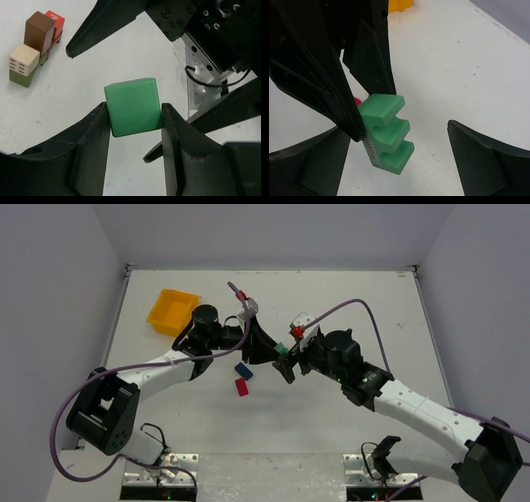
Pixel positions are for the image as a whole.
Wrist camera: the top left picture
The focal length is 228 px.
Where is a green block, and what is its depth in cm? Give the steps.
Position in the image: (132, 106)
Opposite edges: (128, 80), (138, 133)
Apparent span = √((138 − 128)² + (133 − 80)²) = 54 px
Physical span ≈ 3.5 cm
Distance from the camera = focal length × physical span ÷ apparent span = 228 × 3.5 ÷ 54 = 14.8 cm
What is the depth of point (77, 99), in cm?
38.4
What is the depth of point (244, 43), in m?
0.139
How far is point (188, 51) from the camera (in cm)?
59.0
